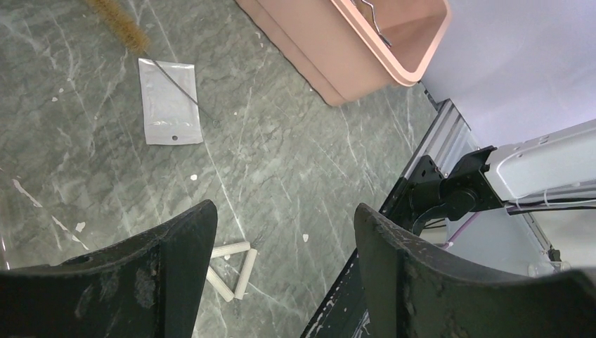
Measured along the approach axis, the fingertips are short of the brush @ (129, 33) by 24.2 cm.
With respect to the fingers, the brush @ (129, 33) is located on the left.
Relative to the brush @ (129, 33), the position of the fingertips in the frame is lower.
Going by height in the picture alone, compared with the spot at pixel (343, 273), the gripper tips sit higher.
